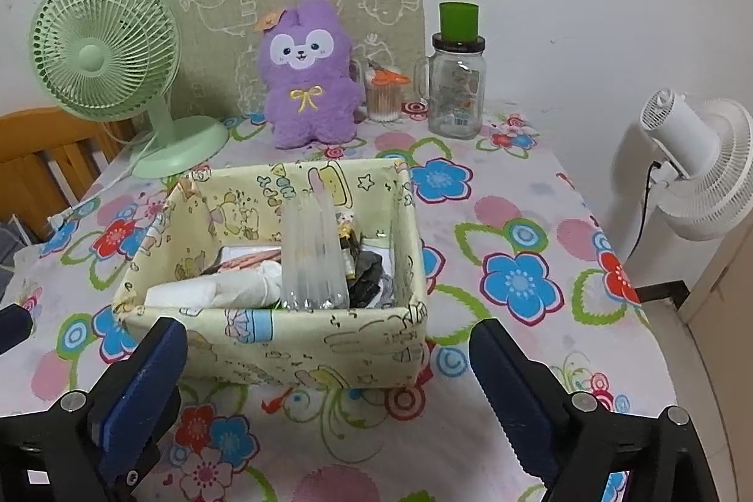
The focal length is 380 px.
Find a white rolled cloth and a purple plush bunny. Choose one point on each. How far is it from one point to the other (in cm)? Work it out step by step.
White rolled cloth: pixel (208, 290), depth ≈ 21.0 cm
Purple plush bunny: pixel (311, 76), depth ≈ 48.5 cm
Gap in the image plane ≈ 24.0 cm
Depth gap = 48.5 - 21.0 = 27.5 cm
Total distance = √(gap in the image plane² + depth gap²) = √(24.0² + 27.5²) = 36.5 cm
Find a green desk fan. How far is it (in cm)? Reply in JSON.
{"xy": [111, 63], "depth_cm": 36.8}
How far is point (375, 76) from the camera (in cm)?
50.5
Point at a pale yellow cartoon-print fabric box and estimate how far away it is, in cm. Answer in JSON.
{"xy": [306, 351], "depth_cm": 21.3}
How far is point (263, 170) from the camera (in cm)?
31.3
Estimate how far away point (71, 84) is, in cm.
37.6
